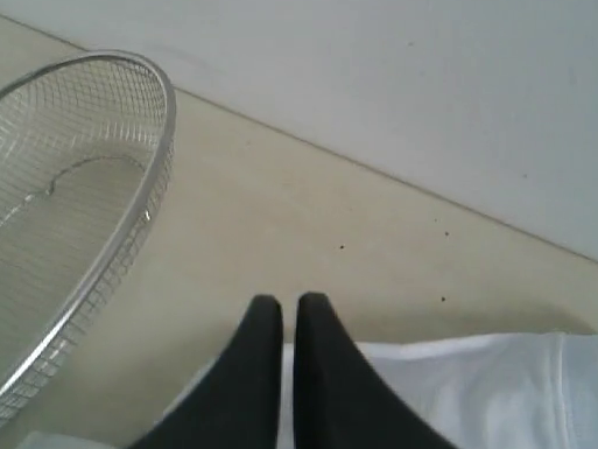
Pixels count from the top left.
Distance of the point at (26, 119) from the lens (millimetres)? ~420 mm
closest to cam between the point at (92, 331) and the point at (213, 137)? The point at (92, 331)
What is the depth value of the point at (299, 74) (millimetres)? ~313 mm
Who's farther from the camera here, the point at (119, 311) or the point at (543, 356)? The point at (119, 311)
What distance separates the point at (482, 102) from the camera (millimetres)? ~242 mm
